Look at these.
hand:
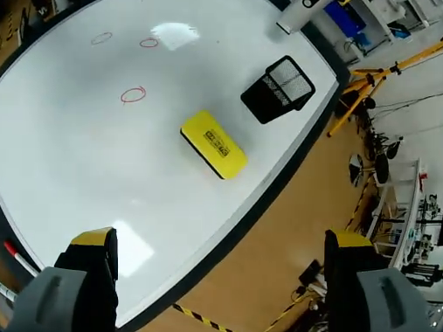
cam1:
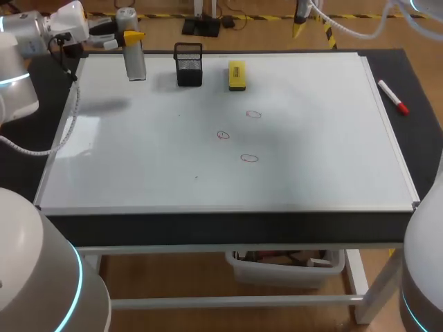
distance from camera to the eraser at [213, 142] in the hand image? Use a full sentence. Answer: Looking through the camera, the eraser at [213, 142] in the hand image is about 27.4 centimeters away.
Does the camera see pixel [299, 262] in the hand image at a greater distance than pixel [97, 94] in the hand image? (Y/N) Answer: Y
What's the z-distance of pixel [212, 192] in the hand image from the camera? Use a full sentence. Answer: The camera sees pixel [212, 192] in the hand image at a depth of 29.5 centimeters.
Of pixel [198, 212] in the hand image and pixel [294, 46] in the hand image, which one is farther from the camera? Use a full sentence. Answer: Between pixel [294, 46] in the hand image and pixel [198, 212] in the hand image, the one lying at greater depth is pixel [294, 46] in the hand image.
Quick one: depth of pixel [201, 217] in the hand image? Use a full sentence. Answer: Pixel [201, 217] in the hand image lies at roughly 28.6 centimeters from the camera.
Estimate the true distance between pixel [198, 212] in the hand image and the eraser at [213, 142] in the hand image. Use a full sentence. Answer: The distance separating pixel [198, 212] in the hand image and the eraser at [213, 142] in the hand image is roughly 11.2 centimeters.
